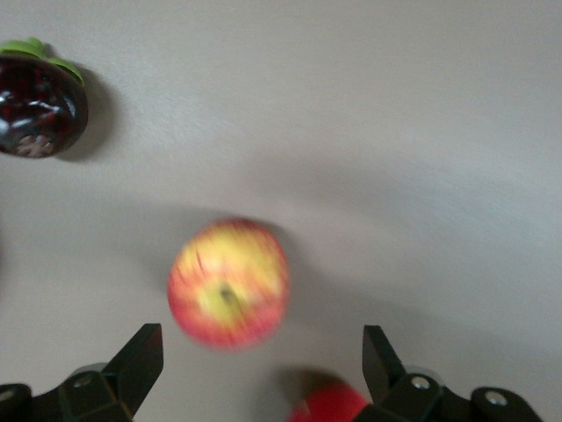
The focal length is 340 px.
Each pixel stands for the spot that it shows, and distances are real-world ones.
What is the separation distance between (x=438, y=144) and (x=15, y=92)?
25.0 cm

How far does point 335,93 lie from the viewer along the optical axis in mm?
223

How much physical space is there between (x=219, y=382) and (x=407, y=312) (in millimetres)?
154

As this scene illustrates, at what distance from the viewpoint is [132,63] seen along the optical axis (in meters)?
0.216

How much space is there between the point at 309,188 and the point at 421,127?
0.283 ft

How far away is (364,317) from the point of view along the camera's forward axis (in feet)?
0.836

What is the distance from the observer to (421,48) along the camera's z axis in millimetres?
219

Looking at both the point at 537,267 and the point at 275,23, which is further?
the point at 537,267

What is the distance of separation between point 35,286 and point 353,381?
0.811ft

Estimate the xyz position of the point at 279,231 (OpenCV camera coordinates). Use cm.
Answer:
(-0.3, 1.2, 24.0)

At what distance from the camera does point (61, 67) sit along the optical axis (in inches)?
7.73

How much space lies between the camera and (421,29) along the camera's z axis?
21.7 cm

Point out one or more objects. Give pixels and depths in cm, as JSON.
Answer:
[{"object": "apple", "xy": [230, 282], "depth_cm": 17.8}]

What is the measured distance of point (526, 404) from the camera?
0.094 metres

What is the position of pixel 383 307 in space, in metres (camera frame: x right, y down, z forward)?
(0.074, 0.069, 0.253)

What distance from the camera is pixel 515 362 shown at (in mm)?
266

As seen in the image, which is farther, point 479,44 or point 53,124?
point 479,44
